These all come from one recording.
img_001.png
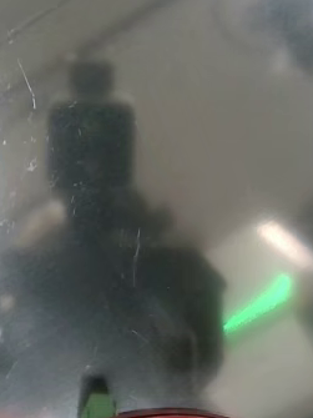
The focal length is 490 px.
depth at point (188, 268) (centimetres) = 12
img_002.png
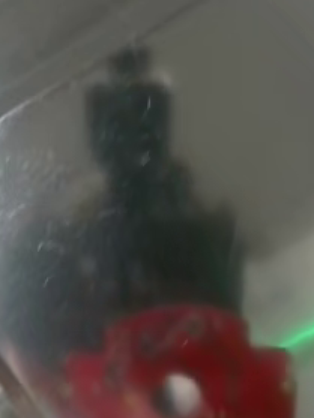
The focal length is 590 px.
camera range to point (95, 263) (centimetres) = 15
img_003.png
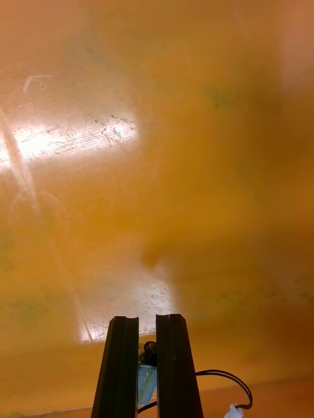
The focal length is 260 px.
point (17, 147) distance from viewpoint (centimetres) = 12
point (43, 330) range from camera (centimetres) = 15
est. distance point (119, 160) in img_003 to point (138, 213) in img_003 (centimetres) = 3
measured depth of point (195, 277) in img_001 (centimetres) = 12
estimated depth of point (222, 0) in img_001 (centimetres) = 11
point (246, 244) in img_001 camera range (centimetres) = 12
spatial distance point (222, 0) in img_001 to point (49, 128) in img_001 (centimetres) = 5
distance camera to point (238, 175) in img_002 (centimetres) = 15
